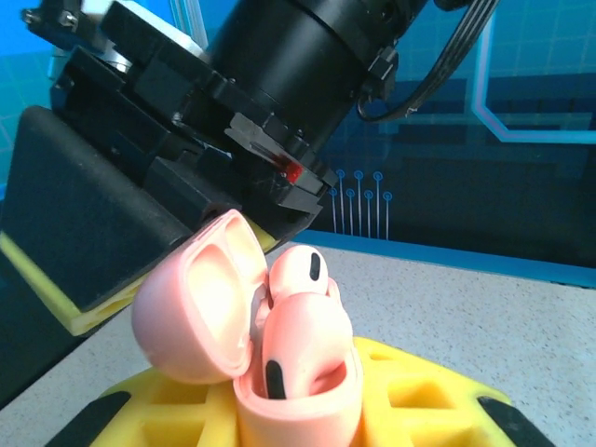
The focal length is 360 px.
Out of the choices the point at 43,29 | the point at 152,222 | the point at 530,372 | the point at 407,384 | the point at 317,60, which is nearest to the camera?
the point at 407,384

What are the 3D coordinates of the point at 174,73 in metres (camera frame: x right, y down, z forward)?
(-0.033, -0.040, 0.095)

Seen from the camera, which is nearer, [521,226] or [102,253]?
[102,253]

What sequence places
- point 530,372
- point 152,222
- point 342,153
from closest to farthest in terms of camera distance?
point 152,222
point 530,372
point 342,153

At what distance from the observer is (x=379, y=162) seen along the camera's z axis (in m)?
0.66

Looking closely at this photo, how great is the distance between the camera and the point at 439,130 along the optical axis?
0.59 meters

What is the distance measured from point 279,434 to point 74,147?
0.09 m

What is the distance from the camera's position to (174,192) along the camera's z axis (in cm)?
9.2

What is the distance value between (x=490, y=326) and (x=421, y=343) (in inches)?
4.00

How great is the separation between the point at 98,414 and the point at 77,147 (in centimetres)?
6.7

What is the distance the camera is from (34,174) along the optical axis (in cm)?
9.5

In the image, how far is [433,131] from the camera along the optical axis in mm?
590

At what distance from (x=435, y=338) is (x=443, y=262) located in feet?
0.64

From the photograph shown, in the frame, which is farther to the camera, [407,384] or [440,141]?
[440,141]

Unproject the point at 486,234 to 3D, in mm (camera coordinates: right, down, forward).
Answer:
(331, 20, 633)

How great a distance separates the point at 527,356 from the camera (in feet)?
1.46

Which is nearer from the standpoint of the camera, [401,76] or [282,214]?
[282,214]

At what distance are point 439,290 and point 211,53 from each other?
54.1 cm

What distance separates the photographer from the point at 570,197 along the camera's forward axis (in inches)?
21.61

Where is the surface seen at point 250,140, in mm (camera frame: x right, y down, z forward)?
(-13, -22, 96)

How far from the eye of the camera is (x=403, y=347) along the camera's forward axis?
1.576ft

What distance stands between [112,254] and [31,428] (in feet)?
1.67

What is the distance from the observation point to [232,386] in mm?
61
